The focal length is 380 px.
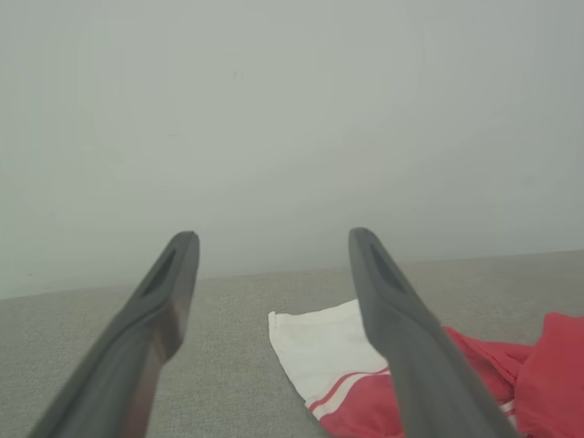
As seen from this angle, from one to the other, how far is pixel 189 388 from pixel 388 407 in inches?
6.24

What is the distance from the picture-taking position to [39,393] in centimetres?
30.6

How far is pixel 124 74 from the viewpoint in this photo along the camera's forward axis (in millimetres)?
548

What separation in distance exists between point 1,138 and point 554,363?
2.356 ft

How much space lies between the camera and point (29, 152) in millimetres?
564

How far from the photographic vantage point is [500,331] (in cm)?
37.7

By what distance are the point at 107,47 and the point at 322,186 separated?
1.274ft

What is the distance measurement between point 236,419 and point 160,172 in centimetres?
42.7

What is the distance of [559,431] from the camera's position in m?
0.236

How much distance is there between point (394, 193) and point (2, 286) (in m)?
0.700

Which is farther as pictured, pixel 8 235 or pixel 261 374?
pixel 8 235

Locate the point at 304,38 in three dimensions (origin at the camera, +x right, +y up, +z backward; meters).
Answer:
(0.018, 0.273, -0.568)

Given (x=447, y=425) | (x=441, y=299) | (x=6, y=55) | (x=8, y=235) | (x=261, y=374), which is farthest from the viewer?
(x=8, y=235)

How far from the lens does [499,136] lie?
67.5 centimetres

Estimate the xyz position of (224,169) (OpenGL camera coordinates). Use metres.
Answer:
(-0.111, 0.080, -0.618)

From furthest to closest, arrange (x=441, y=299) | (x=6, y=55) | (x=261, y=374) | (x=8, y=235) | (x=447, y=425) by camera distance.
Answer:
(x=8, y=235), (x=6, y=55), (x=441, y=299), (x=261, y=374), (x=447, y=425)

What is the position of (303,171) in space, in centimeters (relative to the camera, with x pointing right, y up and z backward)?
(1.9, 8.0, -64.0)

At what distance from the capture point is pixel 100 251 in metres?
0.637

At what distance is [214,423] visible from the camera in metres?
0.280

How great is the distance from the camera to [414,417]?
0.067 metres

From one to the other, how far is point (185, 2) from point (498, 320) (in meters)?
0.569

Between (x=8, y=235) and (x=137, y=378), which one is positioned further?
(x=8, y=235)

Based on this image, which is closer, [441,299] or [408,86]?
[441,299]
